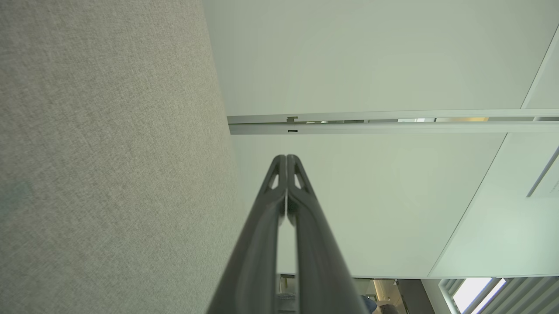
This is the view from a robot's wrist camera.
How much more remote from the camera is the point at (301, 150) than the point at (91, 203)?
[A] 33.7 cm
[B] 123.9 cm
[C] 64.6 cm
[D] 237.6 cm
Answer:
C
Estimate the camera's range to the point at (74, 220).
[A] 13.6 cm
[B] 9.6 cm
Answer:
A
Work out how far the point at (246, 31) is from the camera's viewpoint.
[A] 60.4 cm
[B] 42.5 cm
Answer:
A
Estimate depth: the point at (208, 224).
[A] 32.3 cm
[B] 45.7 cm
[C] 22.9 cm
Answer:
A
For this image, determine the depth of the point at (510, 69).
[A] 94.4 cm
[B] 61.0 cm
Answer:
B
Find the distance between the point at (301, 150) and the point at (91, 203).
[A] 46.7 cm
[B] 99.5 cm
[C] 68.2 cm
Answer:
C
